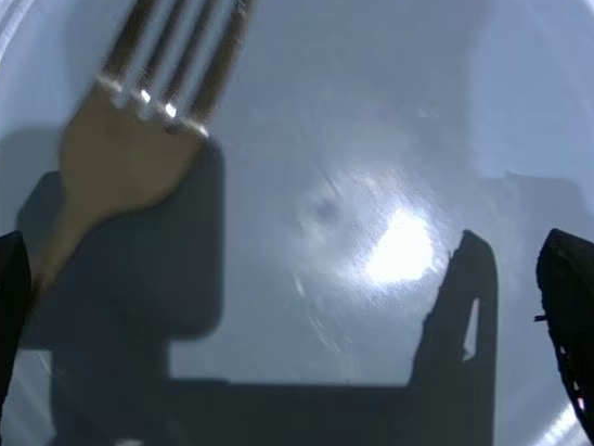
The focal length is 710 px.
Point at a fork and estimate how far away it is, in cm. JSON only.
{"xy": [133, 142], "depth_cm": 15.3}
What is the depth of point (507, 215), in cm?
15.1
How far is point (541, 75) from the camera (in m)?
0.149
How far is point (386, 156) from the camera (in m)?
0.152
